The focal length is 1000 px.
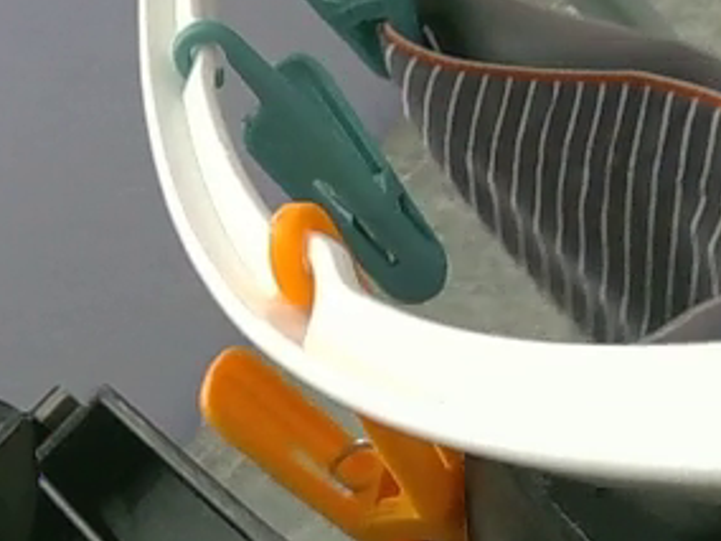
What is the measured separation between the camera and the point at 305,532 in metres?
0.71

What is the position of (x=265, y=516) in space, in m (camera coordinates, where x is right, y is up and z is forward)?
(-0.073, -0.188, 0.753)

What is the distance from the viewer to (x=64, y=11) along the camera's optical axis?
763 mm

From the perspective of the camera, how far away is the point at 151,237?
0.84 m

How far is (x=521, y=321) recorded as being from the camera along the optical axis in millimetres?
669

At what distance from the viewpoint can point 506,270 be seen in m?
0.71

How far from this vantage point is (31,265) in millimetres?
795

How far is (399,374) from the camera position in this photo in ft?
0.36

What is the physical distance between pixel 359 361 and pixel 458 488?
0.095ft

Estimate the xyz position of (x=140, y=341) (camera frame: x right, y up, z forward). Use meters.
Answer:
(-0.191, -0.062, 0.856)

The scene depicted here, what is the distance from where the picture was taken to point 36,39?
75.7 cm

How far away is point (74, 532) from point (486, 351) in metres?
0.12

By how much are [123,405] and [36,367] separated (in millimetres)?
649

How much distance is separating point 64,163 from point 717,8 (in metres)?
0.49

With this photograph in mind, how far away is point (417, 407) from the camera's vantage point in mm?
107

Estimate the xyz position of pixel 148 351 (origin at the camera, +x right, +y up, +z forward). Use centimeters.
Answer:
(-18.6, -7.1, 86.2)
